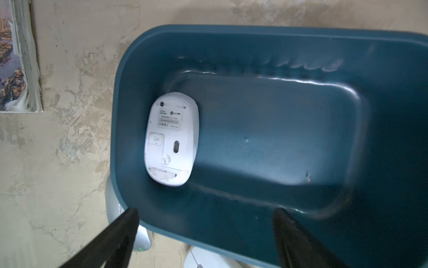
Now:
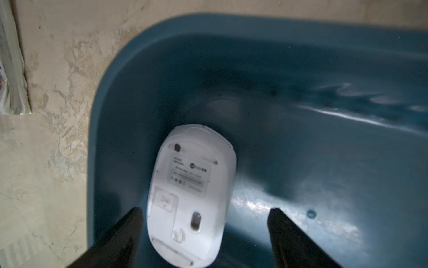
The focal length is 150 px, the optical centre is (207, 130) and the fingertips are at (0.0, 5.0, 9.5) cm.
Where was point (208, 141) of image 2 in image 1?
[179, 97]
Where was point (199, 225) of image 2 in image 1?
[178, 148]
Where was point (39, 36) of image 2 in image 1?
[55, 52]
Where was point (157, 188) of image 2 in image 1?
[151, 133]
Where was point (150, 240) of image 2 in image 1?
[147, 171]
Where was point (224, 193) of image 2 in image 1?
[191, 124]
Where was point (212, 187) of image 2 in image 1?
[184, 122]
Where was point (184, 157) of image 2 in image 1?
[166, 109]
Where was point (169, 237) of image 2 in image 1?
[160, 163]
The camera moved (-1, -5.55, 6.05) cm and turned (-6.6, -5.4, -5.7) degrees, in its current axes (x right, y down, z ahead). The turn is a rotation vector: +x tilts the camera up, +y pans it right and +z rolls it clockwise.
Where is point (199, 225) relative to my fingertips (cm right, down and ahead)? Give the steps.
Match in image 1: (178, 148)
Lens distortion: small
Corrected for the turn = (178, 148) rotated by (6.6, 5.4, 5.7) degrees = (192, 128)
Parallax in y = 128 - 225 = -97 px
Pixels from centre = 128 - 130 = -2 px
Depth = (focal length * move down - pixels from centre * move ahead) / parallax = (150 * (-5.55) - (-2) * 6.05) / (-97) = (-832.5 - (-12.1)) / (-97) = -820.4 / (-97) = 8.5 cm
Right of the camera ~ -0.4 cm
Down from the camera ~ 5.0 cm
From the fingertips = (right, down, depth) - fingertips = (-0.4, 5.0, 8.5) - (0.0, 5.0, 9.5) = (-0.4, 0.0, -1.0) cm
Is that point where the fingertips would close? yes
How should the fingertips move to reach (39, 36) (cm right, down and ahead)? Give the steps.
Match in image 1: (55, 52)
Lens distortion: small
Corrected for the turn = (55, 52) rotated by (6.6, 5.4, 5.7) degrees = (81, 22)
Parallax in x = 81 - 39 = 42 px
Pixels from centre = 81 - 207 = -126 px
Depth = (focal length * move right - pixels from centre * move ahead) / parallax = (150 * (-1) - (-126) * 6.05) / 42 = (-150 - (-762.3)) / 42 = 612.3 / 42 = 14.6 cm
Right of the camera ~ -16.4 cm
Down from the camera ~ -8.6 cm
From the fingertips = (right, down, depth) - fingertips = (-16.4, -8.6, 14.6) - (0.0, 5.0, 9.5) = (-16.4, -13.6, 5.1) cm
Is that point where the fingertips would close? no
